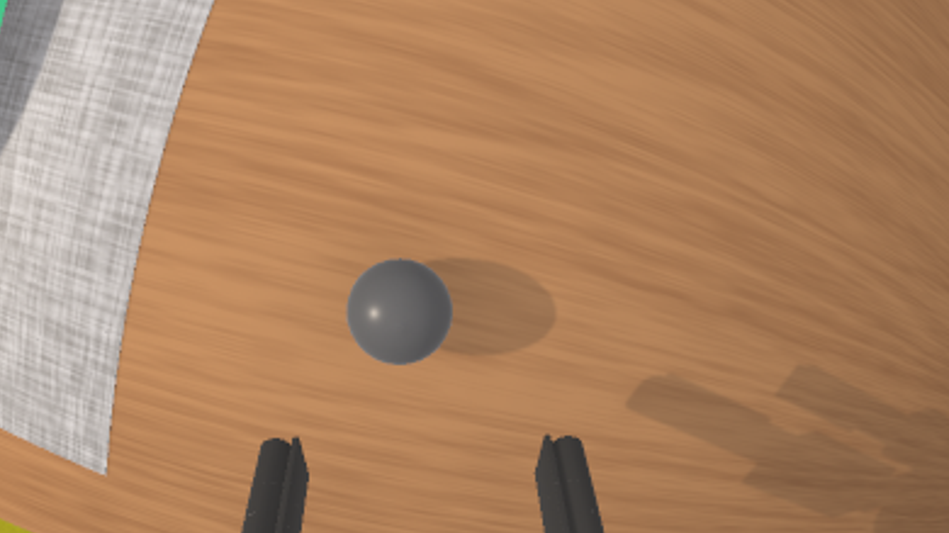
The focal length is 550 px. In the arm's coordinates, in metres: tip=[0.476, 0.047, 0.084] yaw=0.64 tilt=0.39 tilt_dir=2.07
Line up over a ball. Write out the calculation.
Ball: at (400, 312)
Where the gripper would land: (410, 362)
Offset right in the picture ≈ -0.003 m
Offset up in the picture ≈ 0.024 m
Picture right, in the arm's axes = (cos(yaw), sin(yaw)) = (cos(0.64), sin(0.64)) = (0.802, 0.597)
Picture up, in the arm's axes = (-sin(yaw), cos(yaw)) = (-0.597, 0.802)
Move = offset right × picture right + offset up × picture up = -0.003 × (0.802, 0.597) + 0.024 × (-0.597, 0.802) = (-0.017, 0.017) m
New position = tip + move = (0.476, 0.047) + (-0.017, 0.017) = (0.459, 0.064) m
Distance to move = √((-0.017)² + 0.017²) = 0.024 m
Lined up before moving (within 0.02 m)? 0.024 ≥ 0.02, so no
